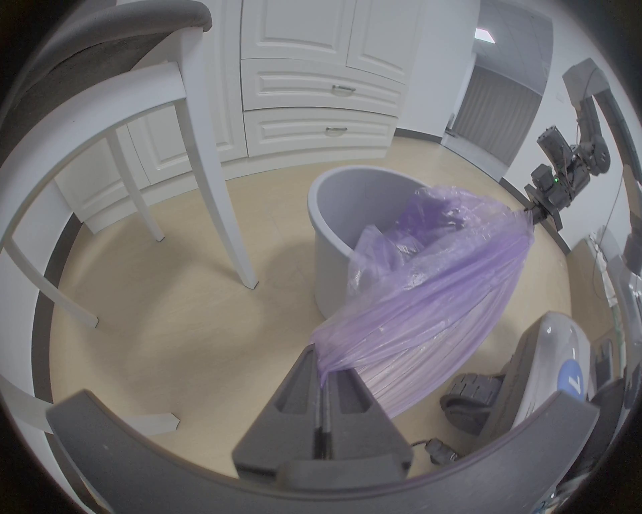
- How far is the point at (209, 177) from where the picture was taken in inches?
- 6.4in
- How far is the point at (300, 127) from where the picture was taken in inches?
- 23.8in
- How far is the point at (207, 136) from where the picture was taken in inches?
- 5.3in
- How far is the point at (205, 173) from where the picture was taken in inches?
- 6.2in
